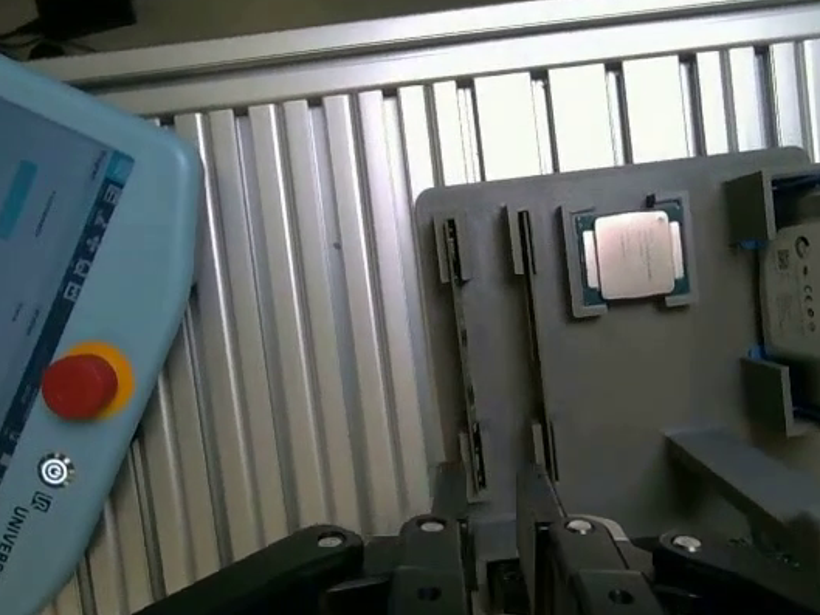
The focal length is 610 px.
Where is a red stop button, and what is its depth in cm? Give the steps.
Position in the image: (78, 383)
Edge pixels: (79, 355), (79, 419)
Apparent size = 419 - 355 = 64 px
True size ≈ 2.9 cm
Depth = focal length · true size / apparent size = 610 · 2.9 / 64 = 27.6 cm
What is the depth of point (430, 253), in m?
0.32
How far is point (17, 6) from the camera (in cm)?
114.1
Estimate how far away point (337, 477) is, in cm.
33.1
